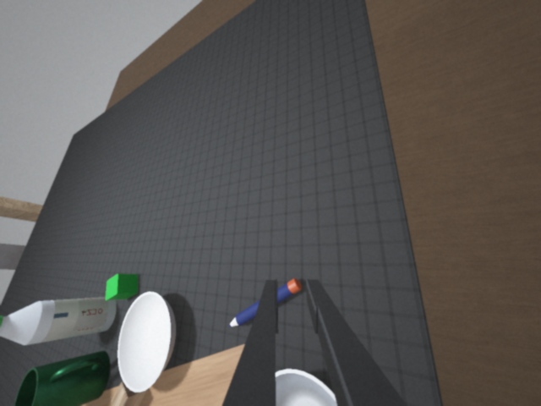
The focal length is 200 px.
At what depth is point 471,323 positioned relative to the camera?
0.78 meters

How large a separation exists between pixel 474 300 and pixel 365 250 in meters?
0.95

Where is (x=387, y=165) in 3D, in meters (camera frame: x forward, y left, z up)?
(0.249, -0.143, 0.046)

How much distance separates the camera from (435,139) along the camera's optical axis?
3.390 feet

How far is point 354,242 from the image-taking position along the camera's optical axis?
0.24 meters

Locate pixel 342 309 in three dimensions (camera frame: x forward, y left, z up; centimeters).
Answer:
(22.6, -8.0, -11.8)

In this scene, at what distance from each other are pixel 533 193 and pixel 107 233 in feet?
4.96

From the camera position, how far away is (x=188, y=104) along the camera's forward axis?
55.8 cm

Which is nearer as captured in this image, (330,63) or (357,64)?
(357,64)

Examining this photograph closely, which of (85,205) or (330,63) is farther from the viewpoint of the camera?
(85,205)

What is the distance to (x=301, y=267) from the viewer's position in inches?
10.36

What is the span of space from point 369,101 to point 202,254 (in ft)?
1.17

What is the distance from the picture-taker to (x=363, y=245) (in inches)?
9.26

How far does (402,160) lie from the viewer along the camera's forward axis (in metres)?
1.08

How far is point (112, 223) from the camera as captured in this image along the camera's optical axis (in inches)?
22.33

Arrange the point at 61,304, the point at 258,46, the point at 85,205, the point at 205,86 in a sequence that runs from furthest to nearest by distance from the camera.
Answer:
the point at 85,205 > the point at 205,86 > the point at 258,46 > the point at 61,304

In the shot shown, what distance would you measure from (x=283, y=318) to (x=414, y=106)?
53.55 inches
